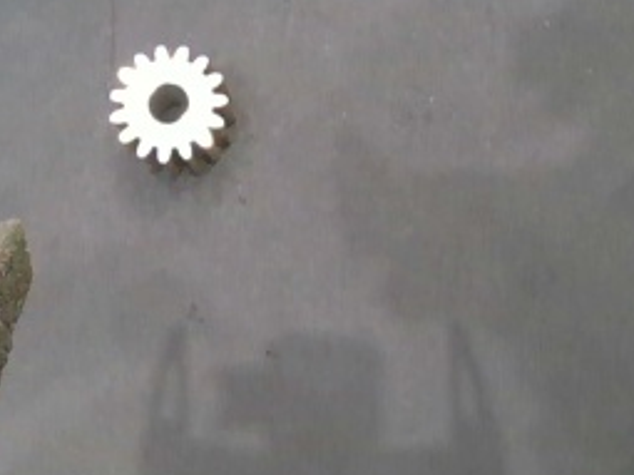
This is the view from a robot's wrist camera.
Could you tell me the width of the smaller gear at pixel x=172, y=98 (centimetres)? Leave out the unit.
4.0
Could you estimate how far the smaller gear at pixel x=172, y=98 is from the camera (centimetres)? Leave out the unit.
29.3
